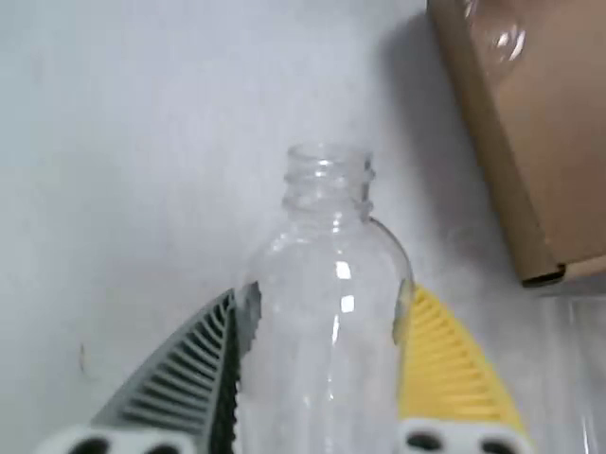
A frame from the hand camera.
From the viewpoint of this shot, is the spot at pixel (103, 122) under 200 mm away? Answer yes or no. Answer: no
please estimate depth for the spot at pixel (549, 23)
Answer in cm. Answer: 20.8 cm
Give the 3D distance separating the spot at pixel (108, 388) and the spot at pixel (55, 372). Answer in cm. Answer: 3.4 cm
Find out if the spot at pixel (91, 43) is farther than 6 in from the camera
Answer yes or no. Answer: yes
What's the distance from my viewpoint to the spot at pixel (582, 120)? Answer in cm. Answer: 19.8 cm
